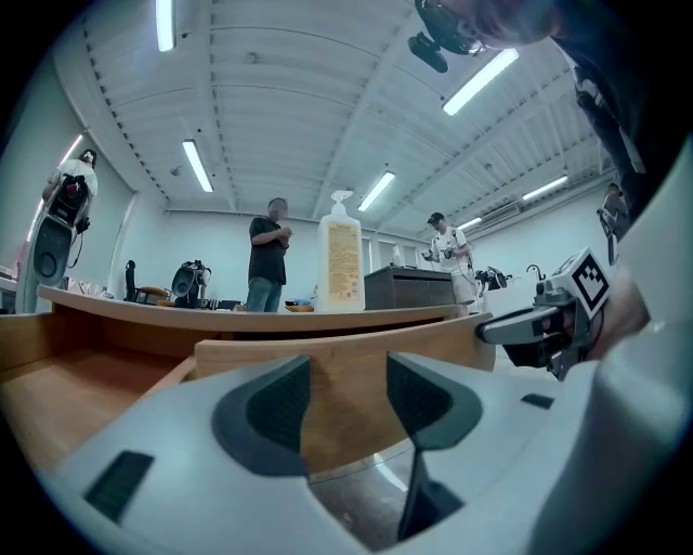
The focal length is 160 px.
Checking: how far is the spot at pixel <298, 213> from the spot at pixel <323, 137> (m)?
Just about 2.107 m.

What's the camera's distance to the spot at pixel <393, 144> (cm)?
Roughly 215.7 cm from the viewpoint.

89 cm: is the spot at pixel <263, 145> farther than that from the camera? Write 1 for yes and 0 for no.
1

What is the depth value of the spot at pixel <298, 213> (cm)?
Roughly 387.3 cm.

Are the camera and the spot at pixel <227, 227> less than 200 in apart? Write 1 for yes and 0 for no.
1

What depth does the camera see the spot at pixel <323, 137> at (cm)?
Maybe 202.1 cm.

